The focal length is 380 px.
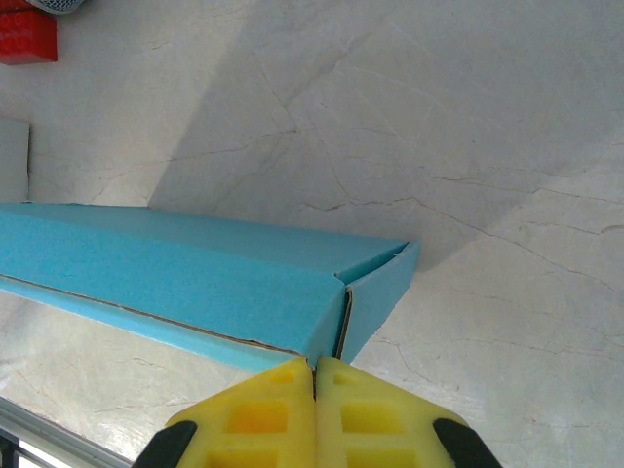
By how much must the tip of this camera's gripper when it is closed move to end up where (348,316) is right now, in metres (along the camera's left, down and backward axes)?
(-0.011, -0.011, -0.019)

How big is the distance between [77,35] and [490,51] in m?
0.302

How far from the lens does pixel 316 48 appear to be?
0.747ft

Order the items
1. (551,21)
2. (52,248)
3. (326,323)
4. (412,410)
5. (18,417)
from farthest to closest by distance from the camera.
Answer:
(18,417) > (551,21) > (52,248) > (326,323) > (412,410)

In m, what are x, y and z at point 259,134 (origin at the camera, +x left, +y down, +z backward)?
(0.031, -0.065, -0.247)

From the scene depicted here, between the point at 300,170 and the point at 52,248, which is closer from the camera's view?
the point at 52,248

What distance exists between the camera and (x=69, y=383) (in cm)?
34.3

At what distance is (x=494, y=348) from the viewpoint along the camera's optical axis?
20.6cm

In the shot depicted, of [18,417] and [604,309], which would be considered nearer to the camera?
[604,309]

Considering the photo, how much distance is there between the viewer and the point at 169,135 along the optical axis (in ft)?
0.902

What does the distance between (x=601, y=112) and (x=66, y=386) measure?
0.440 metres

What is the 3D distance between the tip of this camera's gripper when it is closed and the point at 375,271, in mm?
54

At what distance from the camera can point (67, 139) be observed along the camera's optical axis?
12.42 inches

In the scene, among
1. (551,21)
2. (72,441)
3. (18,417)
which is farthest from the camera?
(18,417)

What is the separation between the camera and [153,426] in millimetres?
309

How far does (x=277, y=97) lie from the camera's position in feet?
0.788

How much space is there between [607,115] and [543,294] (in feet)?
0.296

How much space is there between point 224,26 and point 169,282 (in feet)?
0.658

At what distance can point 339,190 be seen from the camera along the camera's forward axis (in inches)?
9.07

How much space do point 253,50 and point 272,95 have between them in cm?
3.2

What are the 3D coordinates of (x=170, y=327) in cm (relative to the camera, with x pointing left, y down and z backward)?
(3.8, 2.6, -10.6)

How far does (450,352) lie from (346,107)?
0.152 meters

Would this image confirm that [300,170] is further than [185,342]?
Yes

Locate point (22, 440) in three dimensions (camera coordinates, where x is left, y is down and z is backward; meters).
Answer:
(0.283, 0.204, -0.379)

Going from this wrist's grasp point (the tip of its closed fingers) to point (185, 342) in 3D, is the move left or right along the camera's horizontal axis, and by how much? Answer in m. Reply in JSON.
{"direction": "left", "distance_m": 0.035}

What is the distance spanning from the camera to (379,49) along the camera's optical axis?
214 mm

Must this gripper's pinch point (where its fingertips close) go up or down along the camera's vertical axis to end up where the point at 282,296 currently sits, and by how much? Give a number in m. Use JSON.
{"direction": "up", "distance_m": 0.018}
